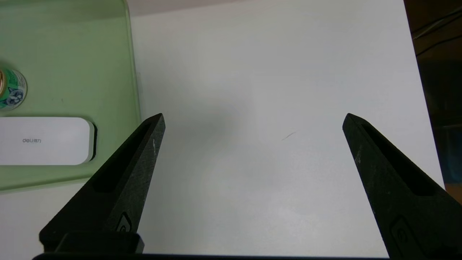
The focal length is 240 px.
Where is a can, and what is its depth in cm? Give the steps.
Location: (12, 88)
Edges: (13, 69), (13, 108)
Size in pixels = 108 - 69 = 39 px
Real size: about 5.3 cm
Distance = focal length * real size / size in pixels = 240 * 5.3 / 39 = 32.6 cm
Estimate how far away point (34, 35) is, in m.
0.34
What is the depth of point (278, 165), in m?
0.32
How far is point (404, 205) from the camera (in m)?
0.07
